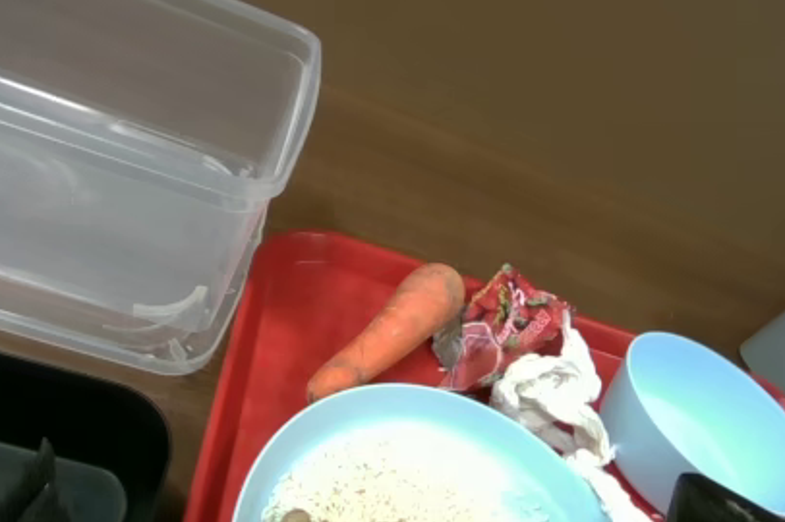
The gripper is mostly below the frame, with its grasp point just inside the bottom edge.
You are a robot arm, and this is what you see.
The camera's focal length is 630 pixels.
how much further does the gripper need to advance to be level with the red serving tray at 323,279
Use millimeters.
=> Approximately 268 mm.
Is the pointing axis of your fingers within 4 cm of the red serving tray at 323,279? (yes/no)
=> no
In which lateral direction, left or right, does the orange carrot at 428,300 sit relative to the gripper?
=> Right, as far as I can tell.
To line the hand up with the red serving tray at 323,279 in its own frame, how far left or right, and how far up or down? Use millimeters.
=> Move the gripper 26 mm to the left and 91 mm down.
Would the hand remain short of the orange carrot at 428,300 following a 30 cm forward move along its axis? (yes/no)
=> no
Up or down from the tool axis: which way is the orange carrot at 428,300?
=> In the gripper's own frame, pointing straight at the orange carrot at 428,300 requires the gripper to move down.
